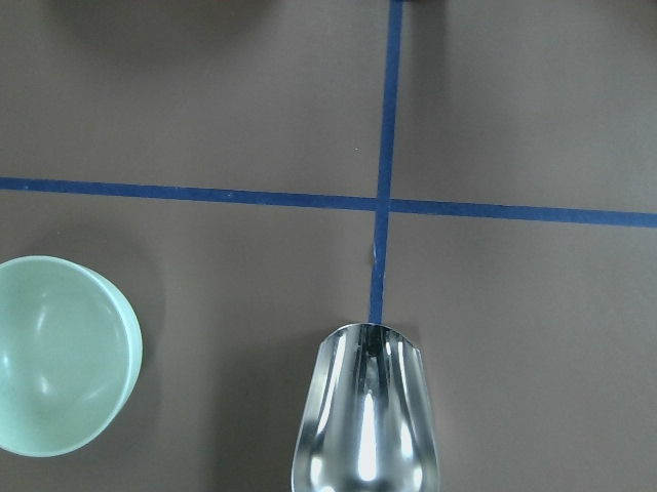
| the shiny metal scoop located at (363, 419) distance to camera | 32.9 cm |
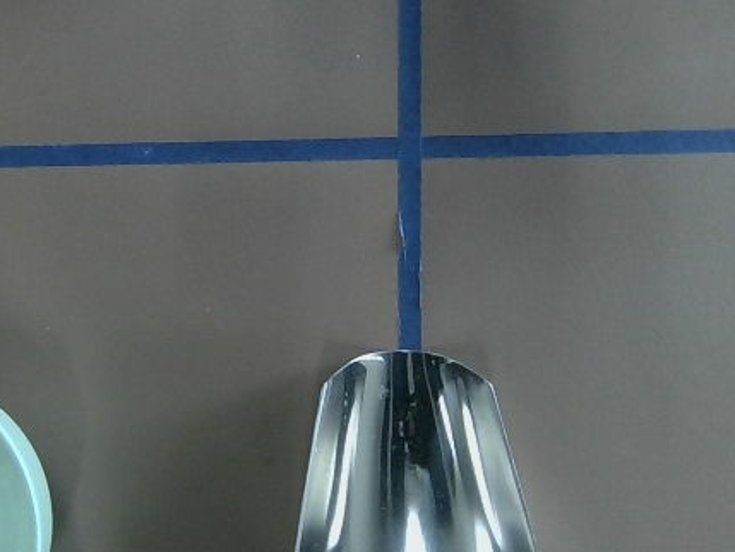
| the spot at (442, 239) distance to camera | 35.1 cm |
